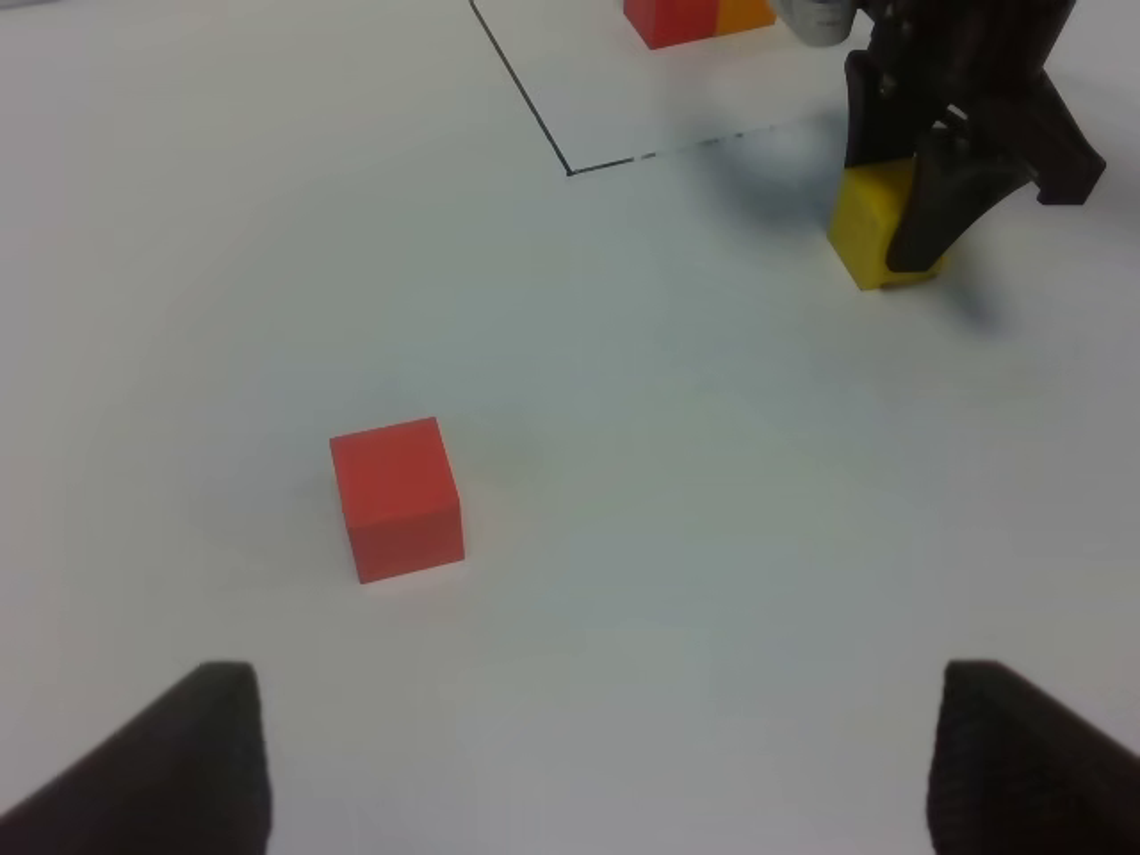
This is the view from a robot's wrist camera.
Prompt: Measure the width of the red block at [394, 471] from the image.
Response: 3.9 centimeters

